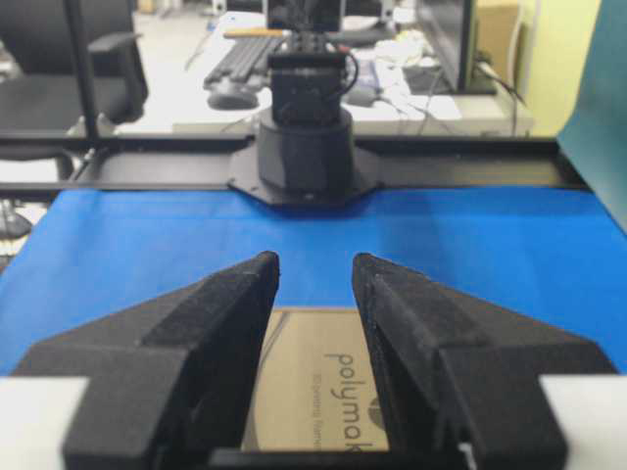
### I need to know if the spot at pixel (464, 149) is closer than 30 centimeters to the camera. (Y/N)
N

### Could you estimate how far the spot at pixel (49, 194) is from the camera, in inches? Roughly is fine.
21 inches

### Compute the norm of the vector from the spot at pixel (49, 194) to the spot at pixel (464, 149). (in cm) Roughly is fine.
36 centimeters

